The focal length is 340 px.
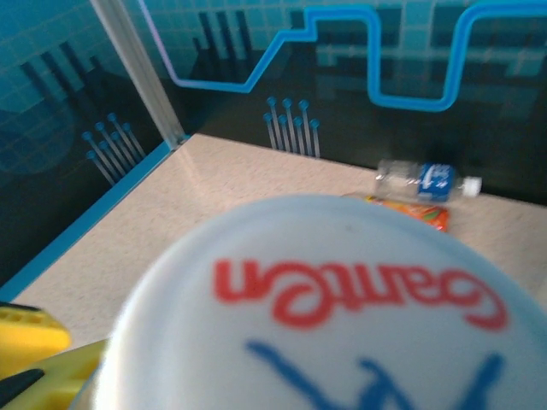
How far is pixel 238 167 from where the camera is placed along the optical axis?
2.469 ft

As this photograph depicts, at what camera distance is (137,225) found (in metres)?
0.693

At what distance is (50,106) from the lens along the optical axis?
658mm

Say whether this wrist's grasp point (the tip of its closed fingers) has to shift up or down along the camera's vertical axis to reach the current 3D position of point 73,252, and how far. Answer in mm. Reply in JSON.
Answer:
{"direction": "down", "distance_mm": 55}

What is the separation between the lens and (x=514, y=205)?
54.0cm

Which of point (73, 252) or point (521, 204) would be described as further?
point (73, 252)

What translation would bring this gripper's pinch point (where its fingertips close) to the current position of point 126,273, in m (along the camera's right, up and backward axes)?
(-0.271, -0.084, -0.513)

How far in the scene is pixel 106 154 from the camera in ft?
2.563

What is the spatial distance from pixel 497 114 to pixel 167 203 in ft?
2.015

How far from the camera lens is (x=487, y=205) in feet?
1.806

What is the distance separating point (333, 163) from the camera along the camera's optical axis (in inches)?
27.52

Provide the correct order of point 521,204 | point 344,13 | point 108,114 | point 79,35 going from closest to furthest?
point 344,13
point 521,204
point 79,35
point 108,114

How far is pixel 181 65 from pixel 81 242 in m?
0.436

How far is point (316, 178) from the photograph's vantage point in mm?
678

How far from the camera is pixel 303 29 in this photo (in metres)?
0.537

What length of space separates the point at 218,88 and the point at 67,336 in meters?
0.593

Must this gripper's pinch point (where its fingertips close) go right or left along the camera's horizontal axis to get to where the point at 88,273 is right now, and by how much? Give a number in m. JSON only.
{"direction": "left", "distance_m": 0.353}

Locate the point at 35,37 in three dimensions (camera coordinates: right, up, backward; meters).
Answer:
(-0.442, 0.316, -0.611)

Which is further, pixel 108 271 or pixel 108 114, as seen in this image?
pixel 108 114

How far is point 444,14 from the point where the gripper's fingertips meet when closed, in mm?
491

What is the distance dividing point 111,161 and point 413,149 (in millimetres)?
668

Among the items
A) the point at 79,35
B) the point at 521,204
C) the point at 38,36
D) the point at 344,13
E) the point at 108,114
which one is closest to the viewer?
the point at 344,13

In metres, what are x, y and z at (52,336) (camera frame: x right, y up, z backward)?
(-0.173, -0.100, -0.257)

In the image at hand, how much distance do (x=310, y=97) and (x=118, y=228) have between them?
471 millimetres

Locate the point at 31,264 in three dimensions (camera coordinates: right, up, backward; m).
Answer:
(-0.504, -0.116, -0.685)

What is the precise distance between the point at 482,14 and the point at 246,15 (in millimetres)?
357

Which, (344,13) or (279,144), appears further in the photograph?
(279,144)
